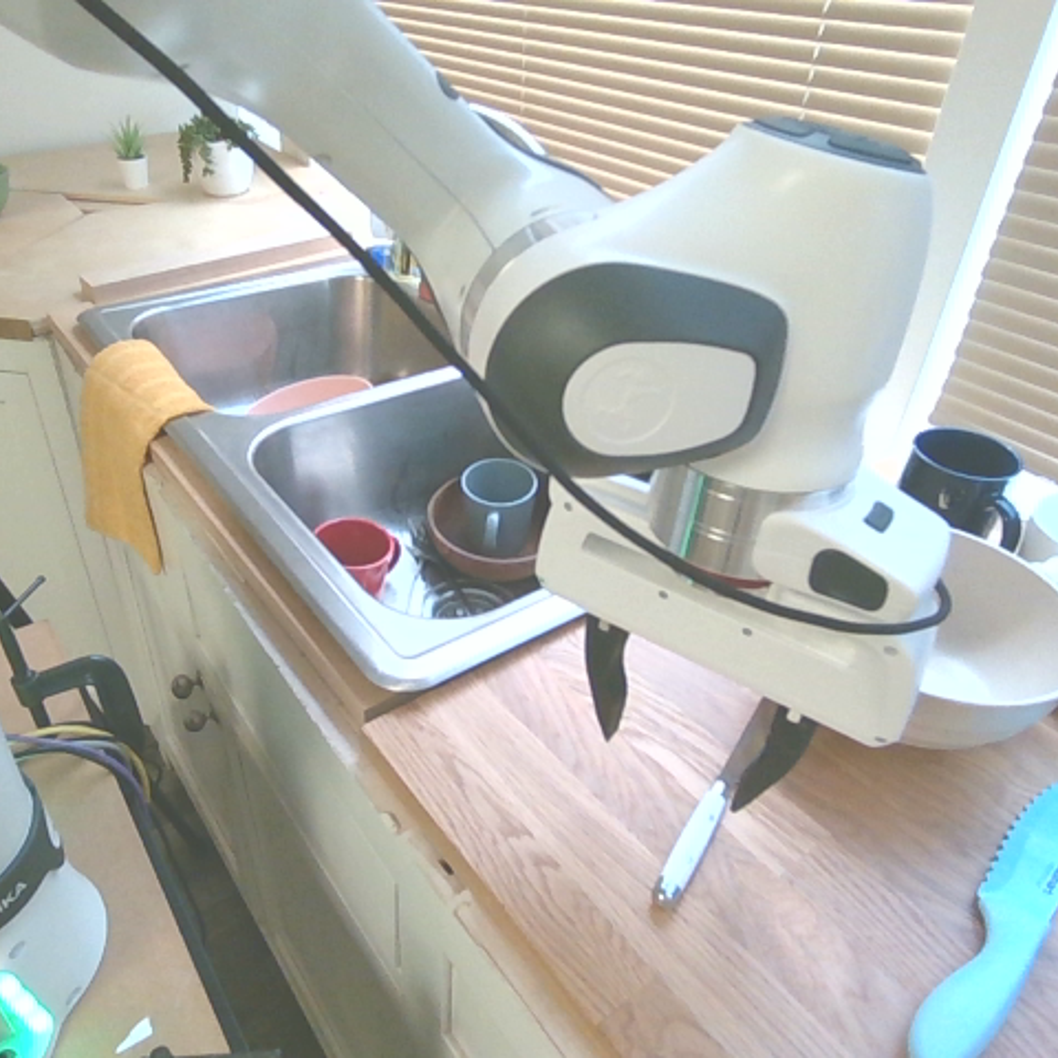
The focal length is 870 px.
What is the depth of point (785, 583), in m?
0.377
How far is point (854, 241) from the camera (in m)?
0.303
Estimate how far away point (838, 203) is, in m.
0.298
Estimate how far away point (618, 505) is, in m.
0.440
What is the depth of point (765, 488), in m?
0.361
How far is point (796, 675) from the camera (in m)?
0.414
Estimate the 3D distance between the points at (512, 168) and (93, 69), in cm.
18.4
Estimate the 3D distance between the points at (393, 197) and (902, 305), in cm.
20.8
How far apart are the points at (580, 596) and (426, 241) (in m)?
0.206
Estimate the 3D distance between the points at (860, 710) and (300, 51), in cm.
36.6
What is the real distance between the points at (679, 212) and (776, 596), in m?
0.183
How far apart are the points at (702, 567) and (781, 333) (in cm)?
13.1
